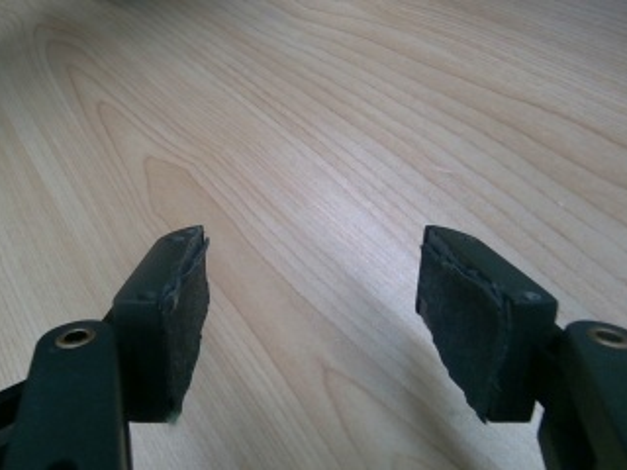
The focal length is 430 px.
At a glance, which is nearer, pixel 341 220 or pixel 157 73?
pixel 341 220

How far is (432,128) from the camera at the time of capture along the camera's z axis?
0.567 ft

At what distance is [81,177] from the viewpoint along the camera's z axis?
19.7 centimetres

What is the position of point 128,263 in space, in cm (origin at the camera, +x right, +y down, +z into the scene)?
(-7.5, 1.2, 16.8)

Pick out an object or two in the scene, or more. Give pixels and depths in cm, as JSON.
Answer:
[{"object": "worktop", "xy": [414, 118], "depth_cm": 17.7}]

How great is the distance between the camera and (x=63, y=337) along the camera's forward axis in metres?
0.065

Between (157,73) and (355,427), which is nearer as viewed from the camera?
(355,427)

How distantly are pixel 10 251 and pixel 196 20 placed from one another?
0.161m

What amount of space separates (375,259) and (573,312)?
0.196ft

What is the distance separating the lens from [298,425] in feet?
0.420

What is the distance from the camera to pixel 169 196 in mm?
181

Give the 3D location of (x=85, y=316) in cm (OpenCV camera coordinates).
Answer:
(-8.9, 3.2, 15.9)

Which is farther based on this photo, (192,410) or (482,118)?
(482,118)

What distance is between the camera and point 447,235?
9.6 cm

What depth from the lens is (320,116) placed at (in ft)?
0.614

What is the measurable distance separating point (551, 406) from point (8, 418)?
0.085 meters

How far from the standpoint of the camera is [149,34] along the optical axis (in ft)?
0.803

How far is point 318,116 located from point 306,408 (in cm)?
11.9
